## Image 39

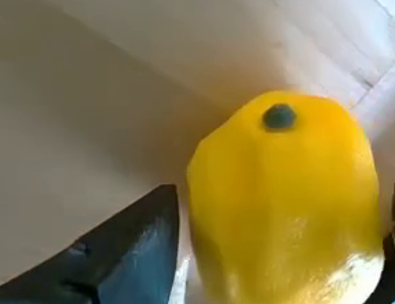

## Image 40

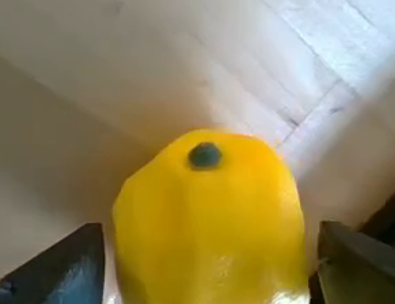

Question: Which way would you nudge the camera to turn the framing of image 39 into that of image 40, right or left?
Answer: Right

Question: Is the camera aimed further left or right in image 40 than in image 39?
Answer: Right

